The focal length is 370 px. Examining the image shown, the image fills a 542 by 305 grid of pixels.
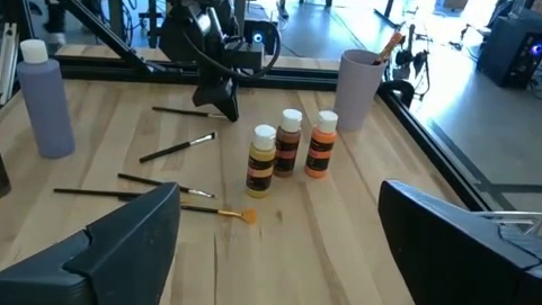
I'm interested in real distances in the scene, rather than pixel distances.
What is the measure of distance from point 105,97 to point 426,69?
2605mm

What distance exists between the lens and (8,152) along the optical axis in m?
0.51

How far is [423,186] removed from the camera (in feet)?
1.85

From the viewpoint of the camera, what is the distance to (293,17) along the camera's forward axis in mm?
3984

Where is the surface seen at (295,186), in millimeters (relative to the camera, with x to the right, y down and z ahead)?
(35, 48, 530)

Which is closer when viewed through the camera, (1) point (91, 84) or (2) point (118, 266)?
(2) point (118, 266)

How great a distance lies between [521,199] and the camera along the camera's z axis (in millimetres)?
1954

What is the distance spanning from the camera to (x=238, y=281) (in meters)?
0.39

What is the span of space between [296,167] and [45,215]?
34.3 centimetres

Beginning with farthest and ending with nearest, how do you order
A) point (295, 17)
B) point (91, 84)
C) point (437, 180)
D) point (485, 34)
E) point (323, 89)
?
point (295, 17) → point (485, 34) → point (323, 89) → point (91, 84) → point (437, 180)

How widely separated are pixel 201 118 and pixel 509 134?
2.55 metres

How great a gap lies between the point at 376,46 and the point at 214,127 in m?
3.16

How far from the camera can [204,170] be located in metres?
0.53

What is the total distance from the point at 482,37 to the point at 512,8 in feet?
1.15

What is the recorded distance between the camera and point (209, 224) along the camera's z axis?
0.45 m

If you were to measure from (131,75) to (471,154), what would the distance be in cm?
215.3

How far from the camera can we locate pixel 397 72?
98.02 inches

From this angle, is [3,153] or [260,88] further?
[260,88]

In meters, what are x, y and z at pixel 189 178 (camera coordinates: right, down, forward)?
(-0.115, 0.036, 0.514)

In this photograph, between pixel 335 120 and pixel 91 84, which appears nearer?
pixel 335 120

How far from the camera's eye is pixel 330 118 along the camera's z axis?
0.50 meters

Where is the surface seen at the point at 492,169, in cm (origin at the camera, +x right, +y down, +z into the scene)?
(127.3, 9.5, 215.2)

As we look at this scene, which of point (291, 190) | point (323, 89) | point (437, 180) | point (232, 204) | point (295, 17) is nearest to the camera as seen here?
point (232, 204)
